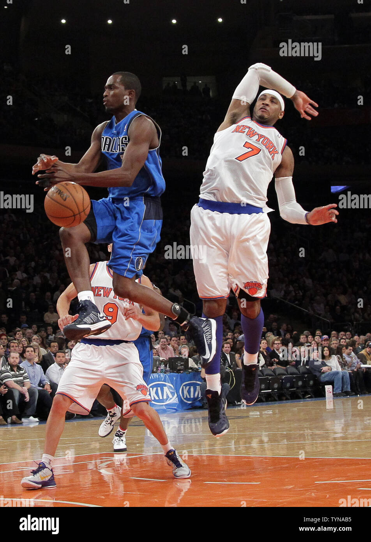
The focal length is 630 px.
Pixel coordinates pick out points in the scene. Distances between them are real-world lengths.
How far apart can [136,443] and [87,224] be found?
13.9ft

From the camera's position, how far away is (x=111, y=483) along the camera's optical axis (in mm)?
5230

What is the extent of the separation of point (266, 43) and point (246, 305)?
22274mm

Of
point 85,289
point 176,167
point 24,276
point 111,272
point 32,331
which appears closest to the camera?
point 85,289

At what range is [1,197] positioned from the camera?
1991cm

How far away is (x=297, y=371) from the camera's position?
15578mm

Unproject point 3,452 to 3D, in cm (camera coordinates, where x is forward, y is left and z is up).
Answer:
(770, 222, -221)

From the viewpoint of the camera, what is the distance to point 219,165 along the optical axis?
543 centimetres

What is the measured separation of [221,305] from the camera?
5.39m

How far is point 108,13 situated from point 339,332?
14.8 metres

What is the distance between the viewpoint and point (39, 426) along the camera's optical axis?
10.8 metres

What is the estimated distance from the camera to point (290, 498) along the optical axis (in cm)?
433

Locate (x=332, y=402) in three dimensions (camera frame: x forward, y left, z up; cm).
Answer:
(1446, -336, -302)

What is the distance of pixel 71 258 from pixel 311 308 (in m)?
17.6

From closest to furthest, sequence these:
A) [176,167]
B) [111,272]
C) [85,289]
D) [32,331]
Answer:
[85,289] < [111,272] < [32,331] < [176,167]

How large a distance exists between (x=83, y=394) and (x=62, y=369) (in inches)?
245

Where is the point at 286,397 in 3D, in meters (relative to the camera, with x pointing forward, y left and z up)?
(15.48, -2.48, -3.09)

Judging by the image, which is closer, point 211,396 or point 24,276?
point 211,396

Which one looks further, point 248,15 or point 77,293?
point 248,15

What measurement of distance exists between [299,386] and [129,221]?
37.5 feet

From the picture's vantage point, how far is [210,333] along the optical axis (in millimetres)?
5160

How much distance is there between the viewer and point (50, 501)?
453 cm
